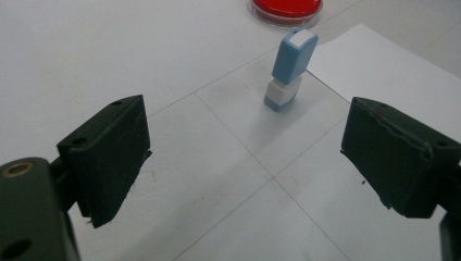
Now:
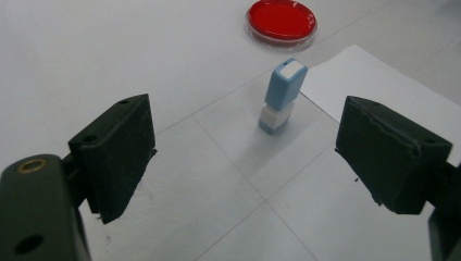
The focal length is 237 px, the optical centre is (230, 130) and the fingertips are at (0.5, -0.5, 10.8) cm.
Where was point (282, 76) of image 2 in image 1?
[292, 44]
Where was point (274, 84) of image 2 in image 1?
[282, 54]
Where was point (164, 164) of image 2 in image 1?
[167, 141]
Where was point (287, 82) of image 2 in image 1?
[297, 50]
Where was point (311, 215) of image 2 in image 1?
[321, 192]
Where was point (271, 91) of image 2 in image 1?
[279, 63]
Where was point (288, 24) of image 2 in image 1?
[293, 1]
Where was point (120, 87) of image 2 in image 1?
[119, 64]
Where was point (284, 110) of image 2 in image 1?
[292, 84]
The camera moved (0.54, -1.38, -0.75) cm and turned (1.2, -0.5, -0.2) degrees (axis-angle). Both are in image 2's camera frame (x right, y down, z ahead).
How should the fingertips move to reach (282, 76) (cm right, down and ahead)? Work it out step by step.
Same point in image 1: (292, 44)
Lens distortion: small
Without the rotation = (292, 44) rotated by (-1.2, 0.5, 0.2) degrees = (294, 50)
Parallax in y = 50 − 76 = -26 px
Pixels from centre = 50 − 130 = -80 px
Depth = (focal length × move down − pixels from centre × move ahead) / parallax = (237 × (-1.38) − (-80) × (-0.75)) / (-26) = (-327.06 − 60) / (-26) = -387.06 / (-26) = 14.9 cm
Right of the camera = (x − centre x) × depth / focal length = (282 − 230) × 14.9 / 237 = 3.3 cm
Down from the camera = (y − centre y) × depth / focal length = (76 − 130) × 14.9 / 237 = -3.4 cm
Offset = (right, down, depth) − fingertips = (3.3, -3.4, 14.9) − (0.5, -0.5, 10.8) = (2.8, -2.9, 4.1) cm
Would closing now pinch that exact spot? no
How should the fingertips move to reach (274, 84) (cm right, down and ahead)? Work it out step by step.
Same point in image 1: (282, 54)
Lens distortion: small
Without the rotation = (282, 54) rotated by (-1.2, 0.5, 0.2) degrees = (284, 59)
Parallax in y = 59 − 84 = -25 px
Pixels from centre = 59 − 130 = -71 px
Depth = (focal length × move down − pixels from centre × move ahead) / parallax = (237 × (-1.38) − (-71) × (-0.75)) / (-25) = (-327.06 − 53.25) / (-25) = -380.31 / (-25) = 15.2 cm
Right of the camera = (x − centre x) × depth / focal length = (274 − 230) × 15.2 / 237 = 2.8 cm
Down from the camera = (y − centre y) × depth / focal length = (84 − 130) × 15.2 / 237 = -3.0 cm
Offset = (right, down, depth) − fingertips = (2.8, -3.0, 15.2) − (0.5, -0.5, 10.8) = (2.3, -2.5, 4.4) cm
Would closing now pinch that exact spot? no
